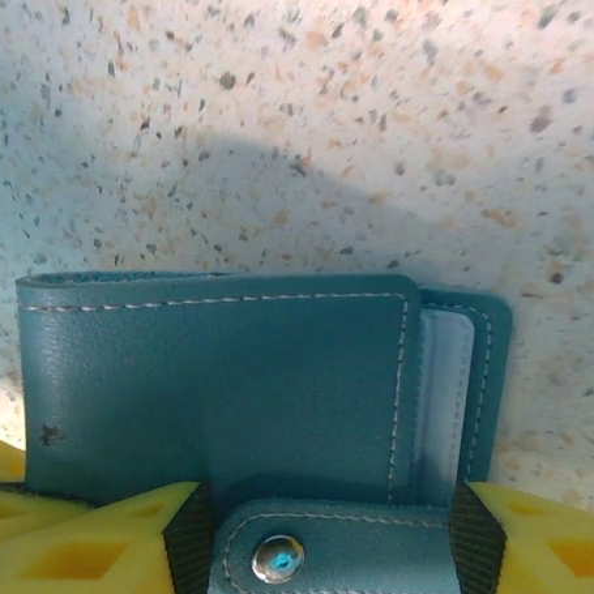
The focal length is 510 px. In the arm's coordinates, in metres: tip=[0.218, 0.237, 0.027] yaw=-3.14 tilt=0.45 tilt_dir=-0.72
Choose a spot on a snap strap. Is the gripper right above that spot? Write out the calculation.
Snap strap: at (298, 564)
Going straight down, the gripper lands at: (333, 508)
Offset right in the picture ≈ -0.006 m
Offset up in the picture ≈ -0.011 m
Picture right, in the arm's axes = (cos(yaw), sin(yaw)) = (cos(-3.14), sin(-3.14)) = (-1.000, -0.002)
Picture up, in the arm's axes = (-sin(yaw), cos(yaw)) = (0.002, -1.000)
Move = offset right × picture right + offset up × picture up = -0.006 × (-1.000, -0.002) + (-0.011) × (0.002, -1.000) = (0.006, 0.011) m
Goal = tip + move = (0.218, 0.237) + (0.006, 0.011) = (0.224, 0.248) m
Length of the move = √(0.006² + 0.011²) = 0.013 m
Lined up (within 0.02 m)? 0.013 < 0.02, so yes
